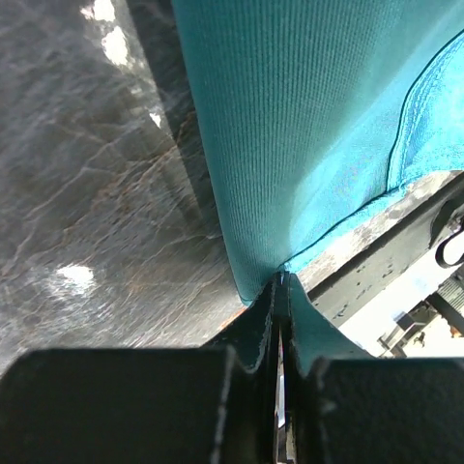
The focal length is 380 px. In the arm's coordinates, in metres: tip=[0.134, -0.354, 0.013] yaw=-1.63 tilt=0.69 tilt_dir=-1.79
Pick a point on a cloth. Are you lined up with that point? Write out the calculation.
Cloth: at (331, 101)
Where the gripper would land if it went straight down: (271, 269)
Offset right in the picture ≈ 0.019 m
Offset up in the picture ≈ 0.074 m
Picture right, in the arm's axes = (cos(yaw), sin(yaw)) = (cos(-1.63), sin(-1.63)) = (-0.059, -0.998)
Picture up, in the arm's axes = (-sin(yaw), cos(yaw)) = (0.998, -0.059)
Move = offset right × picture right + offset up × picture up = 0.019 × (-0.059, -0.998) + 0.074 × (0.998, -0.059) = (0.073, -0.023) m
New position = tip + move = (0.134, -0.354) + (0.073, -0.023) = (0.207, -0.377) m
Distance to move = √(0.073² + (-0.023)²) = 0.077 m
Lined up (within 0.02 m)? 0.077 ≥ 0.02, so no
